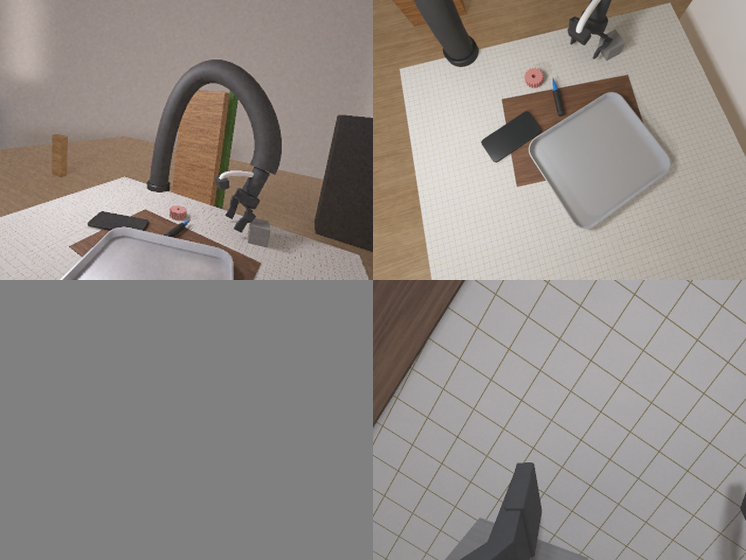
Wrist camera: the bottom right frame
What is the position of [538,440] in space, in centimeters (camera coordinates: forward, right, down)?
(12.9, -0.7, 0.8)

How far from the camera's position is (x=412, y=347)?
12.8 cm

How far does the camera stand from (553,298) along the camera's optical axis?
11.7 cm

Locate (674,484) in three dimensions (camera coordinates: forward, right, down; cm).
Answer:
(12.3, 4.4, 2.4)

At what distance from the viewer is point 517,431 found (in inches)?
5.10

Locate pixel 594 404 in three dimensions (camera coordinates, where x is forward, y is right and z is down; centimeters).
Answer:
(12.2, 1.3, -0.6)

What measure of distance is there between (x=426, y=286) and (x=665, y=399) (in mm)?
91

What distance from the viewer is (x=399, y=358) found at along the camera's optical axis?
5.10 inches

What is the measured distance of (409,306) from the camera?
125 millimetres

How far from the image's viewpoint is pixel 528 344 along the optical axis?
12.2 cm

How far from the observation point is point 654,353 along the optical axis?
4.50 inches

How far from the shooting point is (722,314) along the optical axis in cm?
10.8

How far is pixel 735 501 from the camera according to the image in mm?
120
